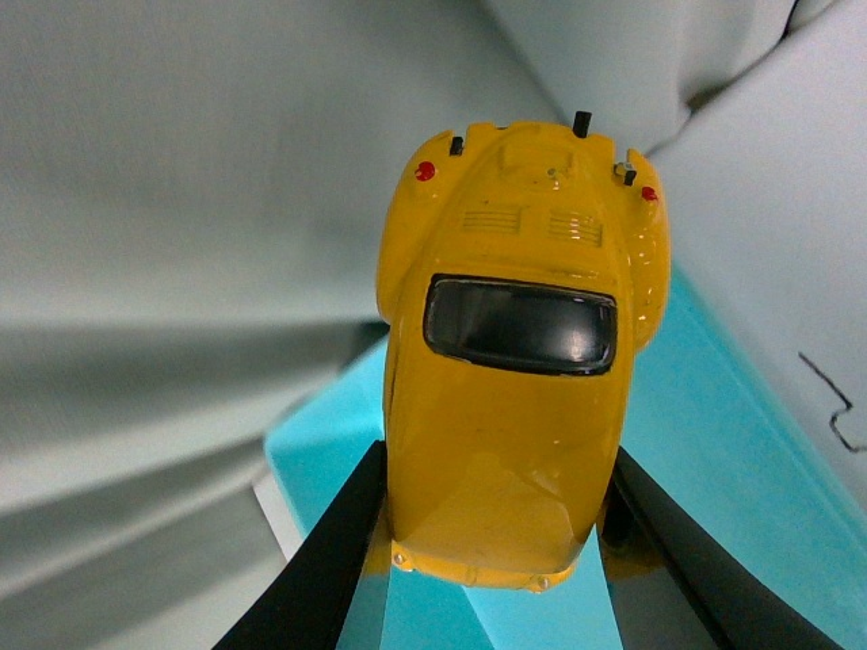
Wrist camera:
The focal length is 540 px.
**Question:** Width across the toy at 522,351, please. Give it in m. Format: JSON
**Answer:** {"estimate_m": 0.03}

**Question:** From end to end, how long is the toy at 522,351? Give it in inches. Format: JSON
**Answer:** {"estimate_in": 3}

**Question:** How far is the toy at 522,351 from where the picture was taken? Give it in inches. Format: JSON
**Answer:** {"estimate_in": 3}

